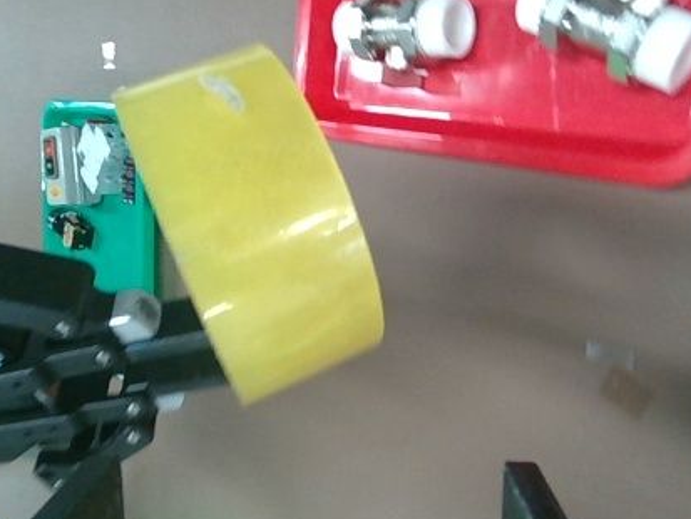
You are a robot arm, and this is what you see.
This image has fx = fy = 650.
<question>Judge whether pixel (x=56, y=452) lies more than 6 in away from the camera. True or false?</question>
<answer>true</answer>
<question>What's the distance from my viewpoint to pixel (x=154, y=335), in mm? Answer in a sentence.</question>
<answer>Pixel (x=154, y=335) appears at a camera distance of 249 mm.</answer>
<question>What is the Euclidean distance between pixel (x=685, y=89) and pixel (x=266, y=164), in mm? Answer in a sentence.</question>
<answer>Pixel (x=685, y=89) and pixel (x=266, y=164) are 274 mm apart.</answer>
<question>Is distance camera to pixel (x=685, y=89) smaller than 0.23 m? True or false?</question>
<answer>false</answer>
